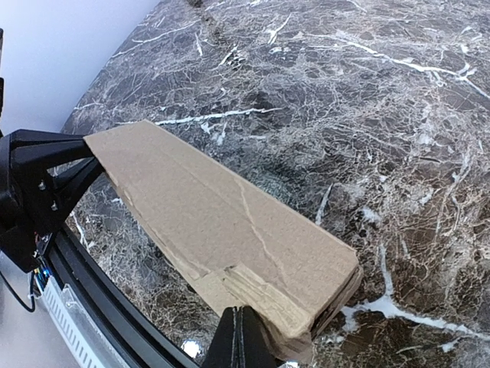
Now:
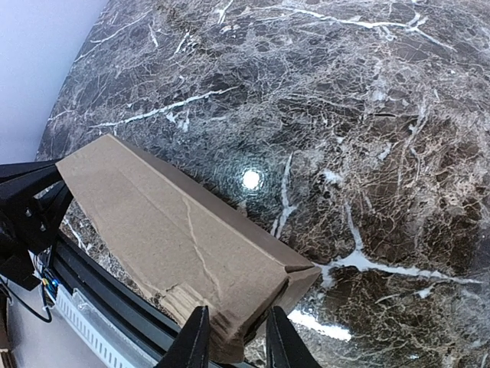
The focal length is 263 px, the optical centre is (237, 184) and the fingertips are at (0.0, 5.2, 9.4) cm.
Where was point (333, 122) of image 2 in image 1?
[378, 159]
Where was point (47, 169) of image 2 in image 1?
[72, 143]
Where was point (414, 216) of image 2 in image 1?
[448, 266]
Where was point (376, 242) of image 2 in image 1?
[407, 289]
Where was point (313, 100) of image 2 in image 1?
[359, 134]
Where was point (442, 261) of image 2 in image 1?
[470, 315]
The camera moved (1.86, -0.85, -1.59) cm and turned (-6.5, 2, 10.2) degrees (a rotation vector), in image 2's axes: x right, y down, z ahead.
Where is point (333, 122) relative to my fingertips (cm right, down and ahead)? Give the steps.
Same point in image 1: (378, 159)
Lens distortion: too large to triangulate
Depth ≈ 20.2 cm
Right of the camera ≈ 7.8 cm
Down from the camera ≈ -5.1 cm
Offset = (right, down, depth) - fingertips = (7.8, -5.1, 20.2) - (0.0, 5.2, 9.4) = (7.8, -10.3, 10.8) cm
Between the fingers? no
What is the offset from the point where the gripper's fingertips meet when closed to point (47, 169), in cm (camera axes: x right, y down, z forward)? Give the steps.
Same point in image 1: (72, 143)
Lens distortion: too large to triangulate
Depth ≈ 16.2 cm
Right of the camera ≈ -14.4 cm
Down from the camera ≈ -1.1 cm
Offset = (right, down, depth) - fingertips = (-14.4, -1.1, 16.2) - (0.0, 5.2, 9.4) = (-14.4, -6.3, 6.8) cm
Between the fingers? no
